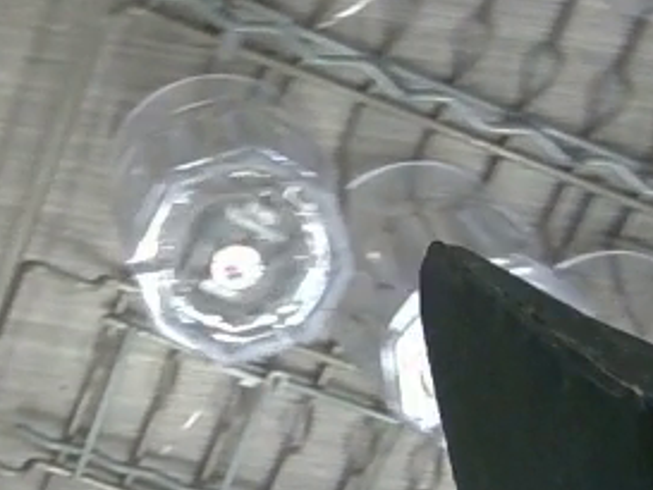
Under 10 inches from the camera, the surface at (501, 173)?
nope
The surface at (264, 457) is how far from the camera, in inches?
Approximately 15.7 inches.
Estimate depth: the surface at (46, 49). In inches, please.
It's about 13.0 inches away.
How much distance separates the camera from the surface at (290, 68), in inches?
Its depth is about 13.7 inches.
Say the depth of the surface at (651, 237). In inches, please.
I'd estimate 15.6 inches.
